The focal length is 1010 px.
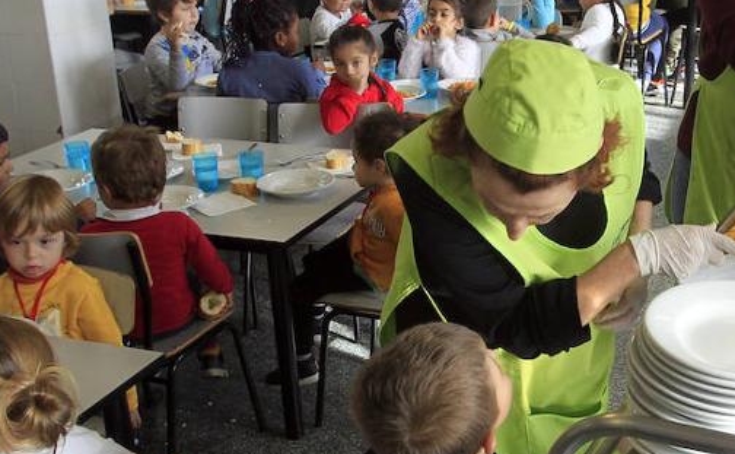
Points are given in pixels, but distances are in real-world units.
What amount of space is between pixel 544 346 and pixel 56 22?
14.1 feet

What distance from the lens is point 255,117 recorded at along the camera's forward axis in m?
4.07

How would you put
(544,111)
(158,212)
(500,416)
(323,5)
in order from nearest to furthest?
(544,111)
(500,416)
(158,212)
(323,5)

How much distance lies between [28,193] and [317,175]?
1041mm

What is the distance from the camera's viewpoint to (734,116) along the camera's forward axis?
6.71ft

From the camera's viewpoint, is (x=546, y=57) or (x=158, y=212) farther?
(x=158, y=212)

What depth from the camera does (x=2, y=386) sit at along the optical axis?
1.90 meters

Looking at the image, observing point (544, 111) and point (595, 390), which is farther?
point (595, 390)

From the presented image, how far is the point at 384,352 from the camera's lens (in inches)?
58.1

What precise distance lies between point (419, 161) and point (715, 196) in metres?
1.00

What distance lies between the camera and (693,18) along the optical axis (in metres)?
6.55

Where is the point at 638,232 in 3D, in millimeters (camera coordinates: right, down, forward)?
(447, 11, 1623)

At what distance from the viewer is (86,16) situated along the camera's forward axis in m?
5.35

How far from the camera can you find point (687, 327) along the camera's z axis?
126 cm

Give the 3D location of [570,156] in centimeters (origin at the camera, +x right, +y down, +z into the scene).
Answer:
(26, -9, 127)

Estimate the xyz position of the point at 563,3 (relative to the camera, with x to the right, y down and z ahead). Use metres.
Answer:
(1.48, -1.69, 7.43)

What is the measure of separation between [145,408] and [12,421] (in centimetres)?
171

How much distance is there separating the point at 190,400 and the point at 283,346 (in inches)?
23.1

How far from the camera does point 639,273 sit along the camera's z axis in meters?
1.39

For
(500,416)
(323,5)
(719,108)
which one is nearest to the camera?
(500,416)

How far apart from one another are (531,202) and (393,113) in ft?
5.83

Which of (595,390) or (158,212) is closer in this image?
(595,390)

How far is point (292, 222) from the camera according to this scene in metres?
3.11
